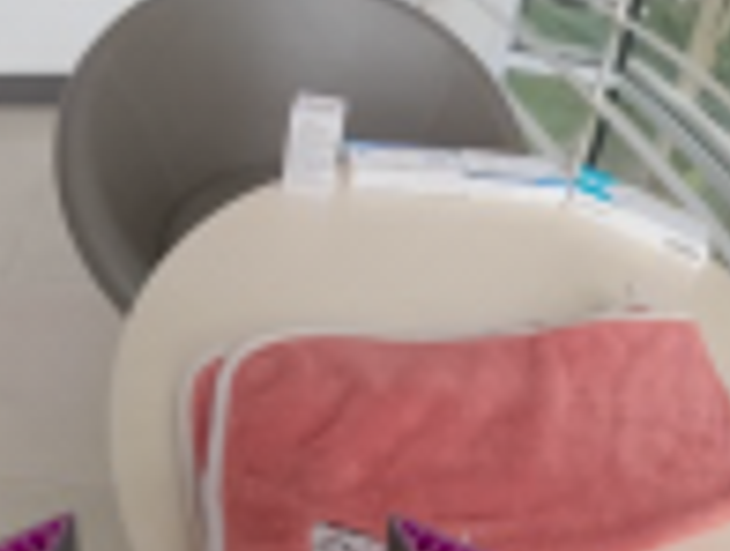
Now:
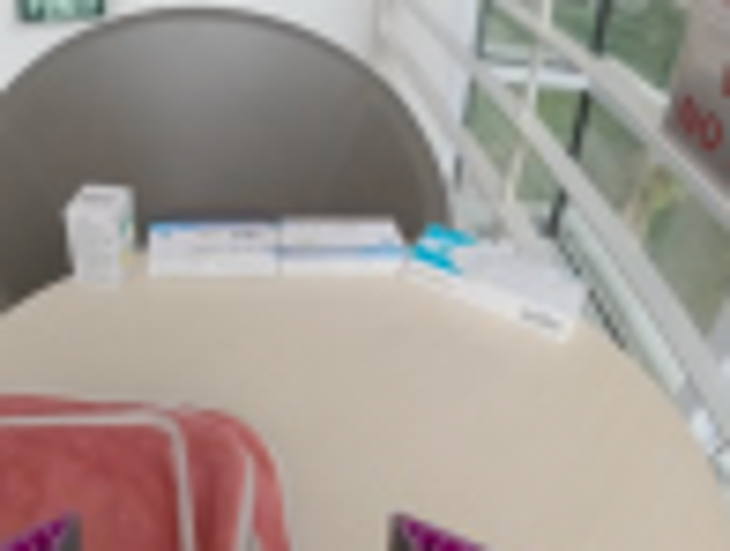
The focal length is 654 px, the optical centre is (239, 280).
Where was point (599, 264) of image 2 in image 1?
hidden
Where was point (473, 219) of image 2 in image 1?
hidden
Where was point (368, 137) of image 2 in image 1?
[456, 103]
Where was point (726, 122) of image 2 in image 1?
out of view
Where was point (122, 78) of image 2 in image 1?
[226, 26]
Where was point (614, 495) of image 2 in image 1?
out of view
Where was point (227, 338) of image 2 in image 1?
[442, 243]
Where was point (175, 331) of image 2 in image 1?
[394, 234]
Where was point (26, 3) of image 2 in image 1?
out of view
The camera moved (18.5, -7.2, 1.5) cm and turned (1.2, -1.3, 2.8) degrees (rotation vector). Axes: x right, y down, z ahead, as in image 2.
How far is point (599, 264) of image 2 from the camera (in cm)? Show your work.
In image 1: hidden, so can't triangulate
Estimated depth ≈ 243.5 cm
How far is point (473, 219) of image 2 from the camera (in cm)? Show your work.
In image 1: hidden, so can't triangulate
Estimated depth ≈ 240.8 cm
